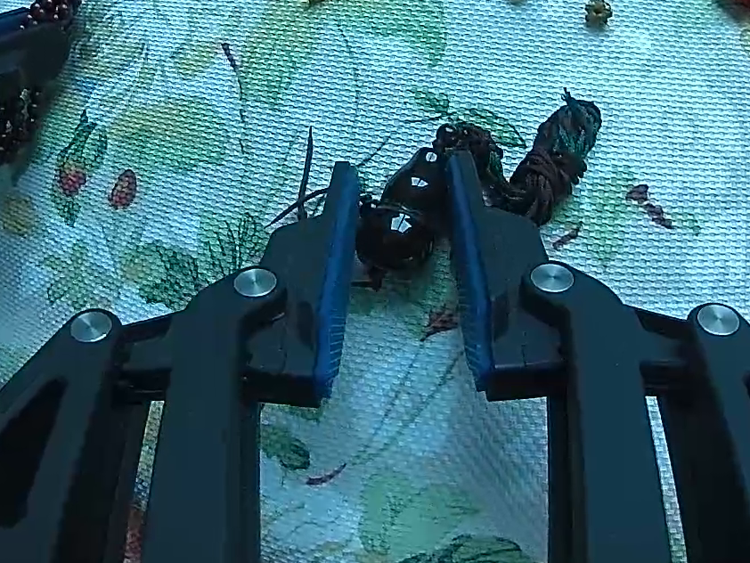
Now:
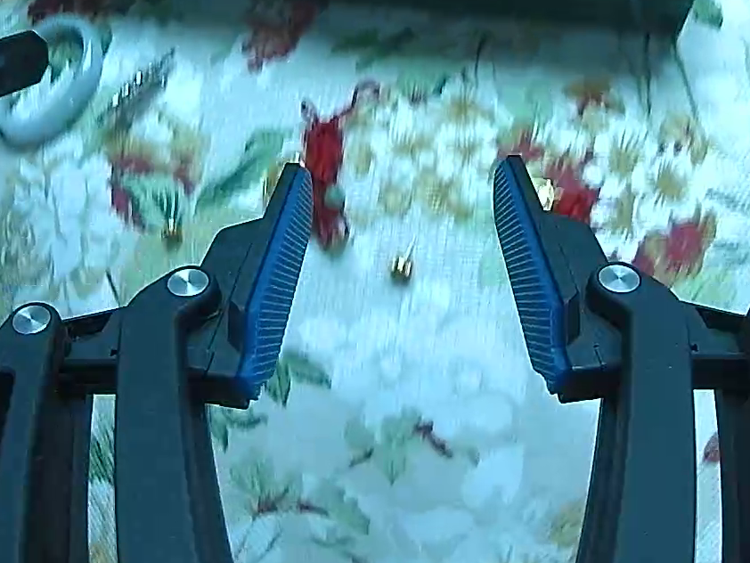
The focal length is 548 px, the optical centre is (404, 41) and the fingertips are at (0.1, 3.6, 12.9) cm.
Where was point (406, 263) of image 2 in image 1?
[601, 6]
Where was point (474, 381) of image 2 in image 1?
[686, 134]
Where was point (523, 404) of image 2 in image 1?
[738, 159]
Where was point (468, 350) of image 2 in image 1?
[675, 101]
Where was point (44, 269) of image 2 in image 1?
[135, 54]
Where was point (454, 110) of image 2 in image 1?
out of view
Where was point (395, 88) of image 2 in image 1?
out of view
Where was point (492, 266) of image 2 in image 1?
[686, 16]
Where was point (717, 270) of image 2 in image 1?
out of view
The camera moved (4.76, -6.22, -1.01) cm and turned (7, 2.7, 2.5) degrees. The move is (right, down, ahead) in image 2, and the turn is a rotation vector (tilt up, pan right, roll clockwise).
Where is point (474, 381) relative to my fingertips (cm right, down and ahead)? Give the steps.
Match in image 1: (686, 134)
Lens distortion: too large to triangulate
Estimated depth ≈ 13.6 cm
Right of the camera ≈ 2.0 cm
Down from the camera ≈ 9.9 cm
From the fingertips = (right, down, depth) - fingertips = (2.0, 9.9, 13.6) - (0.1, 3.6, 12.9) = (1.9, 6.3, 0.7) cm
Between the fingers? no
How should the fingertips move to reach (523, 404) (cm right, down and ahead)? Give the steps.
Match in image 1: (738, 159)
Lens distortion: too large to triangulate
Estimated depth ≈ 12.9 cm
Right of the camera ≈ 3.4 cm
Down from the camera ≈ 10.4 cm
From the fingertips = (right, down, depth) - fingertips = (3.4, 10.4, 12.9) - (0.1, 3.6, 12.9) = (3.3, 6.8, 0.0) cm
Between the fingers? no
